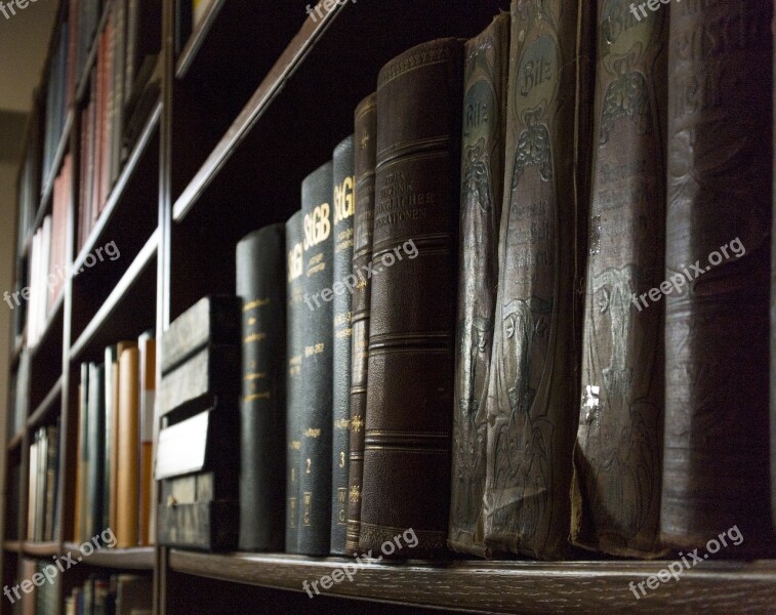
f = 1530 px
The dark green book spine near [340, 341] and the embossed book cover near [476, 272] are 15.2 cm apart.
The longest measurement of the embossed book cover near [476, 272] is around 26.5 cm.
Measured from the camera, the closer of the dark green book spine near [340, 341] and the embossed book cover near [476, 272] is the embossed book cover.
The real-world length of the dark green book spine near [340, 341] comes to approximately 24.1 cm.
